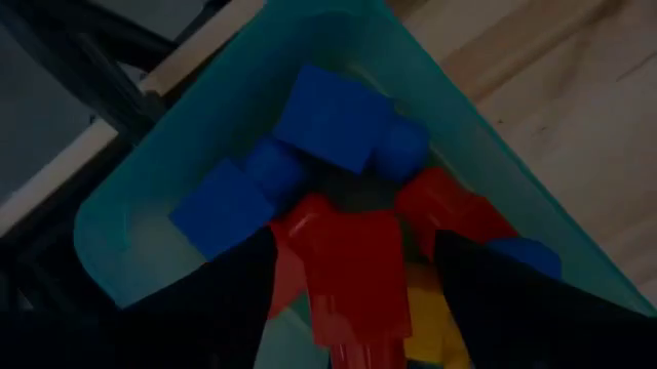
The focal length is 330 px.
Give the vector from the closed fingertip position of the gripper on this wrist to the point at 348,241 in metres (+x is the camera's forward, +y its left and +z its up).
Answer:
(-0.006, 0.005, 0.002)

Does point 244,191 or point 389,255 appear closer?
point 389,255

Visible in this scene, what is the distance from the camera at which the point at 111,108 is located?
126mm

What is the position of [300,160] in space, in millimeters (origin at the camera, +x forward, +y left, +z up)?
(138, 13, 11)

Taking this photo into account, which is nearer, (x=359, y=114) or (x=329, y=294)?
(x=329, y=294)

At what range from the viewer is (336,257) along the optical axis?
0.103m

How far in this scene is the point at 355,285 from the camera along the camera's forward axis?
103 mm

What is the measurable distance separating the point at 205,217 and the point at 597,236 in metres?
0.175

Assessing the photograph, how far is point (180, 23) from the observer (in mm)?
165

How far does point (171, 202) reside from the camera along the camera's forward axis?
0.448 ft

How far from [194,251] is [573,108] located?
0.177m

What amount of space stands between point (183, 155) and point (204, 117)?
19 millimetres

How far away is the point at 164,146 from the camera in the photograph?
11.1cm

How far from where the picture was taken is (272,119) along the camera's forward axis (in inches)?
5.53

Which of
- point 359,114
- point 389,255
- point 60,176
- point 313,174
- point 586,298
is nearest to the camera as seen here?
point 586,298

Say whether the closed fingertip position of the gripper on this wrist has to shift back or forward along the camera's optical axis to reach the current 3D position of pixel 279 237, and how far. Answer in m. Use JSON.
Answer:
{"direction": "forward", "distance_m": 0.023}

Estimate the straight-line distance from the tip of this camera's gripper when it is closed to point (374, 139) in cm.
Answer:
4.1

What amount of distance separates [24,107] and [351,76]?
0.583ft

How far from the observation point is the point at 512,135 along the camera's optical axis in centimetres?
15.0

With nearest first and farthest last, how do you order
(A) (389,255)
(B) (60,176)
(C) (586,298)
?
(C) (586,298)
(A) (389,255)
(B) (60,176)

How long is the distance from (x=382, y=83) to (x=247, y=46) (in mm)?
69

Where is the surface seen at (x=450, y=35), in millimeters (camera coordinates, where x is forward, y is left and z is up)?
(147, -53, 68)

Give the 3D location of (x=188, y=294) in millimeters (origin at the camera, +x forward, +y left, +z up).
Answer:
(62, 27, -20)

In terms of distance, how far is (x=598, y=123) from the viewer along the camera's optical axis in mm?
144

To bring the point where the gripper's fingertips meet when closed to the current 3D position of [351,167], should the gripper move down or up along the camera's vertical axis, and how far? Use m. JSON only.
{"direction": "up", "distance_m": 0.027}

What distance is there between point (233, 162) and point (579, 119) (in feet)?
0.496

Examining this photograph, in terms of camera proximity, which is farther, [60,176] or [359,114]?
[60,176]
